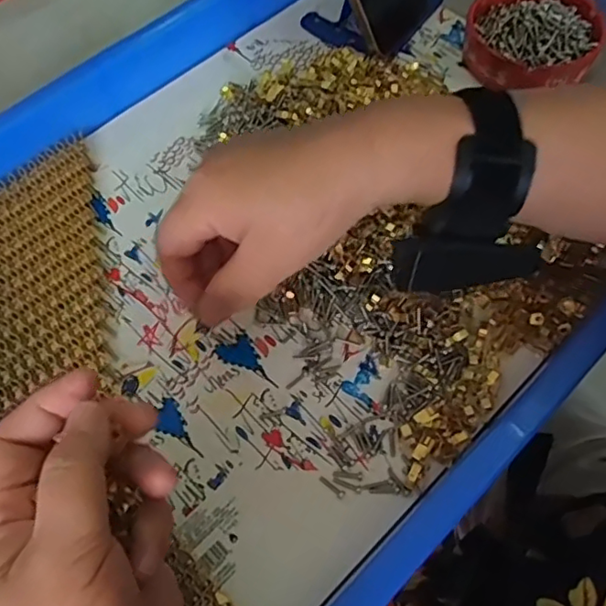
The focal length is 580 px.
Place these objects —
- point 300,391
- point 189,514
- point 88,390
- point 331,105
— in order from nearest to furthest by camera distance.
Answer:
point 88,390 < point 189,514 < point 300,391 < point 331,105

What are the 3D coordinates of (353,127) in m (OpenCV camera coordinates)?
(0.023, -0.080, 0.269)

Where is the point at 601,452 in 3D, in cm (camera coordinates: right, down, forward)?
(25.5, 12.8, 49.7)

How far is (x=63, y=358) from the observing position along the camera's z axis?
0.339 metres

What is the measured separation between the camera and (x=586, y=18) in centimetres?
44.7

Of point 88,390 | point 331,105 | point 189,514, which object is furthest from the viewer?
point 331,105

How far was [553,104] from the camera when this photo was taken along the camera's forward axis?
27.3 cm

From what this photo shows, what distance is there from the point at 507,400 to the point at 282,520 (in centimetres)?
14.0

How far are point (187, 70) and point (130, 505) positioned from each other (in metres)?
0.351

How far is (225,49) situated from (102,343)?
0.861 ft

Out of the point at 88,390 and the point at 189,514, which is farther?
the point at 189,514

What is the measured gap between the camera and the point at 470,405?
319 mm

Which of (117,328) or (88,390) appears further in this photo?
(117,328)

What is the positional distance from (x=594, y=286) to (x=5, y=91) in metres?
0.503

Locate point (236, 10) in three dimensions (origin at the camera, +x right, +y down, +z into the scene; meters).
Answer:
(-0.053, -0.232, 0.471)

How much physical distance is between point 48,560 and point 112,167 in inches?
11.66

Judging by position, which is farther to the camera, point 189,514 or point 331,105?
point 331,105

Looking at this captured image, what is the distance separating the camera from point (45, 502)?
191 millimetres

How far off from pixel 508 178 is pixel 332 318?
133 mm

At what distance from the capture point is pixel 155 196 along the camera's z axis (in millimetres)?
406

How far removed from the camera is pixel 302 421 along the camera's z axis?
0.324m

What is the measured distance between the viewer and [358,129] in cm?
26.8

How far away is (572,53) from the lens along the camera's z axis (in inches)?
16.55
